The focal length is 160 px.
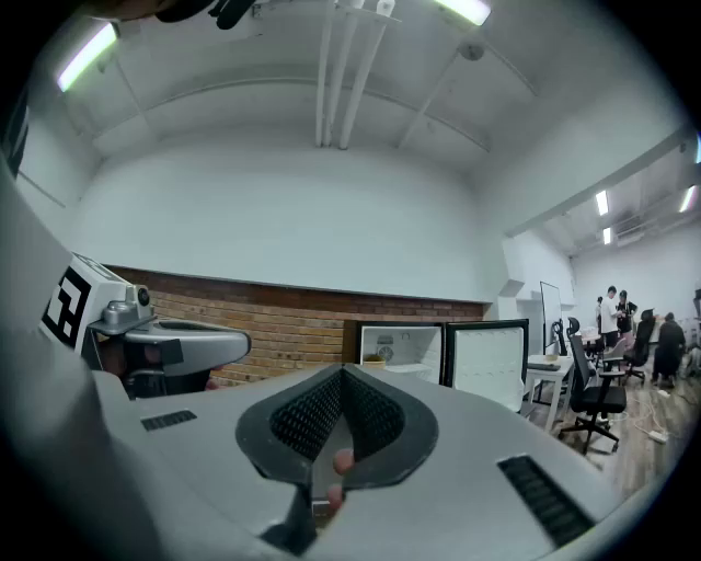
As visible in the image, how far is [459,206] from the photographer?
60.84 inches

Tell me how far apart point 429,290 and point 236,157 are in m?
2.022

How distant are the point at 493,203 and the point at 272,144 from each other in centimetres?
237.5

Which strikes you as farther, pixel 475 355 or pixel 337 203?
pixel 337 203

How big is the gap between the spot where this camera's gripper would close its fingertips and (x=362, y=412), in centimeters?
3.7

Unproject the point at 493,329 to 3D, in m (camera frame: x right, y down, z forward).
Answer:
(0.639, 0.209, 0.585)

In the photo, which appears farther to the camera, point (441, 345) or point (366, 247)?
point (366, 247)

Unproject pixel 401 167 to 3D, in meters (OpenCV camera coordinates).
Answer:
(0.531, -1.180, 1.456)

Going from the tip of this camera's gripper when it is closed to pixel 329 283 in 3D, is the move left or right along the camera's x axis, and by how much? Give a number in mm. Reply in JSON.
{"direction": "left", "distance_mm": 124}

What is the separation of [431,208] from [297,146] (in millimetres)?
1386

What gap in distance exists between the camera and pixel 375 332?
0.851 metres

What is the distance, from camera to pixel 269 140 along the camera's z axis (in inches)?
46.82

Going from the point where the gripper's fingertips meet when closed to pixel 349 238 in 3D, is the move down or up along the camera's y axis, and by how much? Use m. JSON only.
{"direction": "up", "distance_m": 0.366}

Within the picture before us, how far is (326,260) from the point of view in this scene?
3.553 ft

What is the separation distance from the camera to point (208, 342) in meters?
0.104

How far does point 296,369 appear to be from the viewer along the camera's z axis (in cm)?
100.9

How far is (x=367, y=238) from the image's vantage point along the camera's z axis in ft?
3.894

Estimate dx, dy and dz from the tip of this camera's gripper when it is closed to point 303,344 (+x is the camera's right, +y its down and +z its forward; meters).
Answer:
(-0.300, 0.367, 0.949)

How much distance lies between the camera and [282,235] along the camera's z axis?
41.30 inches

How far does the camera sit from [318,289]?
1064 mm

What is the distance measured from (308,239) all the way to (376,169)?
974mm

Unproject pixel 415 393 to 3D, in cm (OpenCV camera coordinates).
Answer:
(3.2, 5.5, 6.9)

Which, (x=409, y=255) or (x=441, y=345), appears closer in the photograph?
(x=441, y=345)

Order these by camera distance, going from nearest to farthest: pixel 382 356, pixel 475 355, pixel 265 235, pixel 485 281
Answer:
pixel 475 355
pixel 382 356
pixel 265 235
pixel 485 281

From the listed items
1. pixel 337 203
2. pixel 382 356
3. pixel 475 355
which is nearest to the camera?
pixel 475 355

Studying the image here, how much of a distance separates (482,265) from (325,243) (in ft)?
5.202

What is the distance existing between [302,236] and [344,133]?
3.448ft
